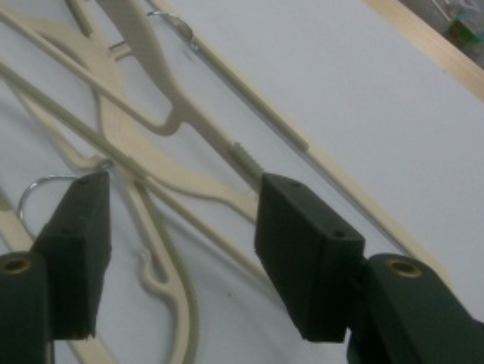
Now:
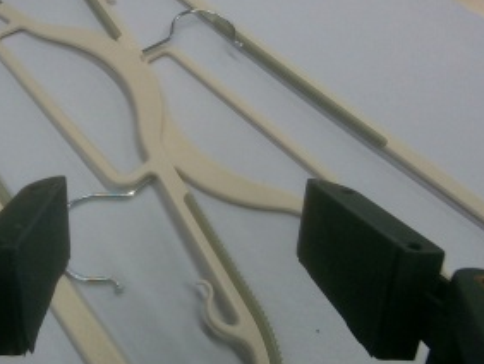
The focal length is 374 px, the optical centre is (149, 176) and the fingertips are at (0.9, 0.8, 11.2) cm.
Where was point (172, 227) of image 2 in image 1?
[123, 205]
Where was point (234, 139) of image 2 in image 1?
[182, 135]
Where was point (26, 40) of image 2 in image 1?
[3, 28]
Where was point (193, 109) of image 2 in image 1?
[149, 104]
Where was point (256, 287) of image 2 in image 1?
[186, 256]
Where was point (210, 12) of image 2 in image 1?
[173, 16]
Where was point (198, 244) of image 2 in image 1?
[142, 220]
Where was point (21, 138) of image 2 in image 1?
out of view
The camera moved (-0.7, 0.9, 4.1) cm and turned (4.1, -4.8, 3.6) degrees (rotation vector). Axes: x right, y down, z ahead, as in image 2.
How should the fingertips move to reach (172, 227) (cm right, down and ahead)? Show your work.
Same point in image 1: (123, 205)
Lens distortion: small
Corrected for the turn = (123, 205) rotated by (-4.1, 4.8, -3.6) degrees = (157, 233)
Shift in x = 157 - 172 = -15 px
Pixels from centre = 157 - 149 = 8 px
Depth = (focal length * move right - pixels from centre * move ahead) / shift = (374 * (-0.7) - 8 * 4.1) / (-15) = (-261.8 - 32.8) / (-15) = -294.6 / (-15) = 19.6 cm
Right of the camera = (x - centre x) * depth / focal length = (172 - 149) * 19.6 / 374 = 1.2 cm
Down from the camera = (y - centre y) * depth / focal length = (227 - 176) * 19.6 / 374 = 2.7 cm
From the fingertips = (right, down, depth) - fingertips = (1.2, 2.7, 19.6) - (0.9, 0.8, 11.2) = (0.3, 1.9, 8.4) cm
Between the fingers? no
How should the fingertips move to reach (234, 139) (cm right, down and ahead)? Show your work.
Same point in image 1: (182, 135)
Lens distortion: small
Corrected for the turn = (182, 135) rotated by (-4.1, 4.8, -3.6) degrees = (212, 159)
Shift in x = 212 - 234 = -22 px
Pixels from centre = 212 - 149 = 63 px
Depth = (focal length * move right - pixels from centre * move ahead) / shift = (374 * (-0.7) - 63 * 4.1) / (-22) = (-261.8 - 258.3) / (-22) = -520.1 / (-22) = 23.6 cm
Right of the camera = (x - centre x) * depth / focal length = (234 - 149) * 23.6 / 374 = 5.4 cm
Down from the camera = (y - centre y) * depth / focal length = (139 - 176) * 23.6 / 374 = -2.3 cm
From the fingertips = (right, down, depth) - fingertips = (5.4, -2.3, 23.6) - (0.9, 0.8, 11.2) = (4.5, -3.1, 12.4) cm
Between the fingers? no
